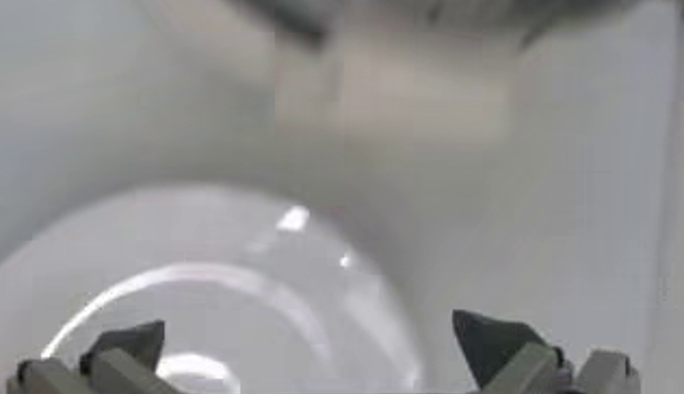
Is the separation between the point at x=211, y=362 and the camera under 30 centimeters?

No.

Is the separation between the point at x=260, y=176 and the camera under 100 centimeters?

Yes.

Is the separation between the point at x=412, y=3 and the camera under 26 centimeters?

No.

